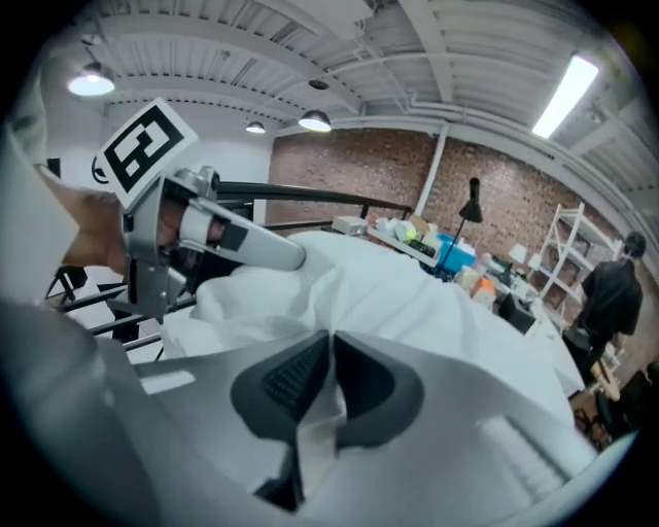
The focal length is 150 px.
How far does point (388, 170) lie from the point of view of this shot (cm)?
The camera is 267.0 cm from point (388, 170).
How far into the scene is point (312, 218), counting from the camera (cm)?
The depth is 431.1 cm.
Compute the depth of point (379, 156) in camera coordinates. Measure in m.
Its depth is about 2.721 m.
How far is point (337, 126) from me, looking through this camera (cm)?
Roughly 312.0 cm.
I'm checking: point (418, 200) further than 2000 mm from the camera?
Yes
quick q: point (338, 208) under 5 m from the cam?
Yes
